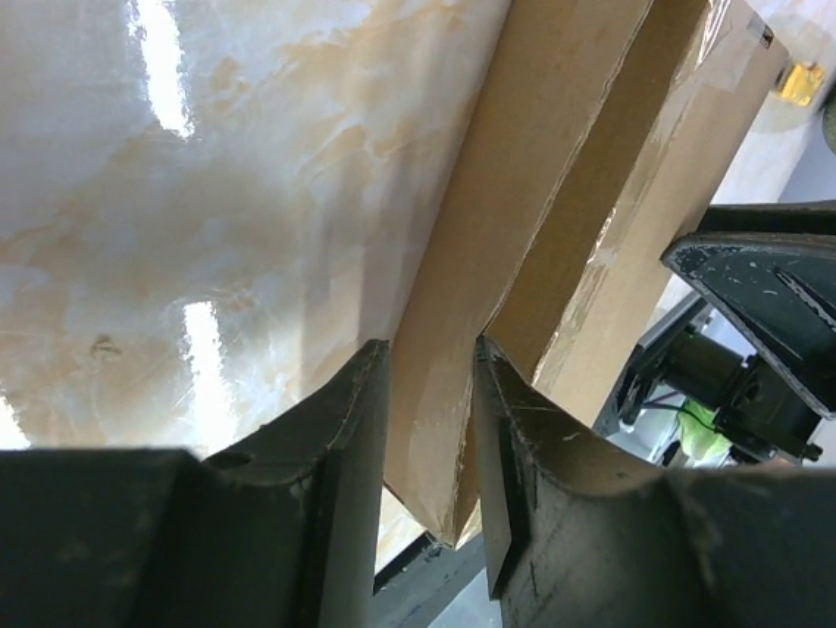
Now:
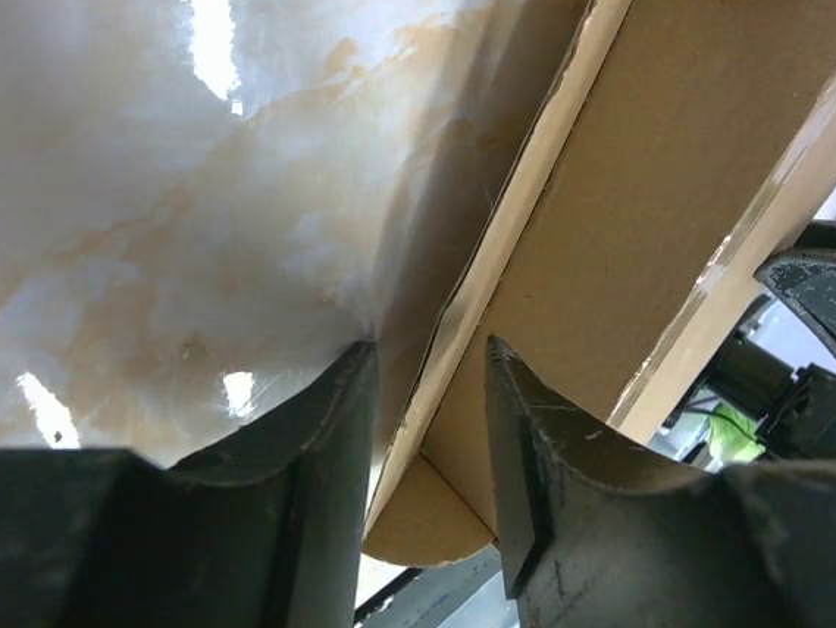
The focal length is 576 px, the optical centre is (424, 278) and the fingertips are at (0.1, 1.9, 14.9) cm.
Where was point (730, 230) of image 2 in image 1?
[612, 208]
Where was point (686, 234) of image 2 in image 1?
[577, 215]
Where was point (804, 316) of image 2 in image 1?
[708, 296]
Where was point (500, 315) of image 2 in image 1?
[423, 304]
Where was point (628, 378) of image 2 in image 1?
[540, 354]
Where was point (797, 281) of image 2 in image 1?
[698, 263]
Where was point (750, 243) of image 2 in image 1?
[641, 224]
